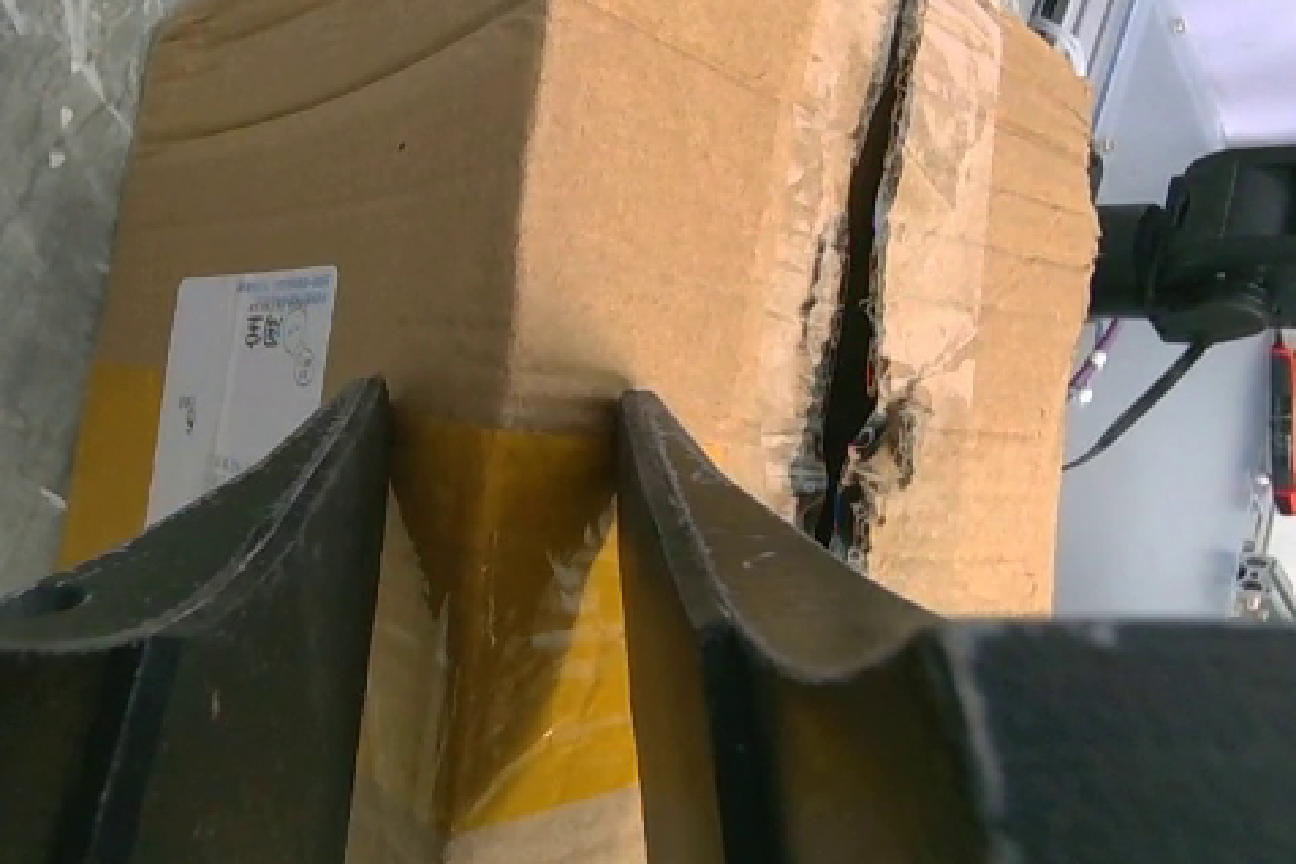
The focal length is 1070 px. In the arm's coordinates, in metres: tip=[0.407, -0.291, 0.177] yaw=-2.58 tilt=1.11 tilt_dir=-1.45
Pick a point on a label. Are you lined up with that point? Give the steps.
Label: pixel (245, 365)
Where the gripper would land if lowered vertically: (505, 410)
Gap right in the image ≈ -0.011 m
Gap up in the image ≈ 0.005 m
Image right, in the arm's axes = (cos(yaw), sin(yaw)) = (cos(-2.58), sin(-2.58)) = (-0.846, -0.533)
Image up, in the arm's axes = (-sin(yaw), cos(yaw)) = (0.533, -0.846)
Move = gap right × image right + gap up × image up = -0.011 × (-0.846, -0.533) + 0.005 × (0.533, -0.846) = (0.012, 0.002) m
Target = tip + move = (0.407, -0.291) + (0.012, 0.002) = (0.419, -0.289) m
Distance to move = √(0.012² + 0.002²) = 0.012 m
Lined up (within 0.02 m)? 0.012 < 0.02, so yes
